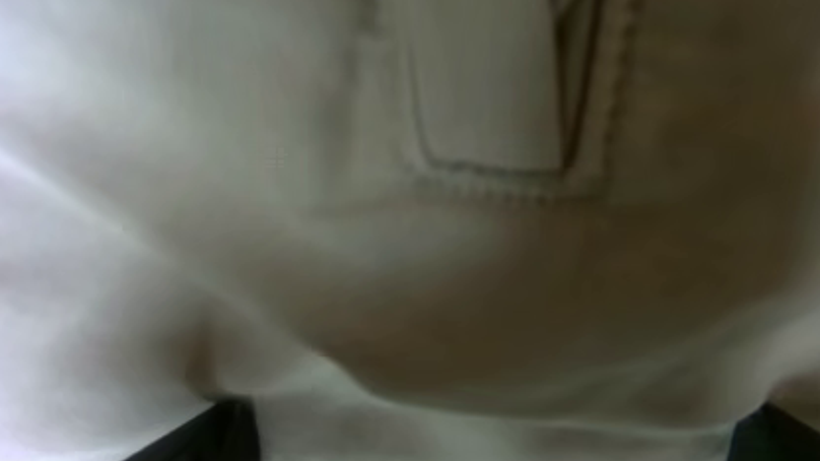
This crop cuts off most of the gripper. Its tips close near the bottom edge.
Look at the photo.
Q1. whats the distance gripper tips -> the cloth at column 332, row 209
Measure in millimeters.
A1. It measures 43 mm.

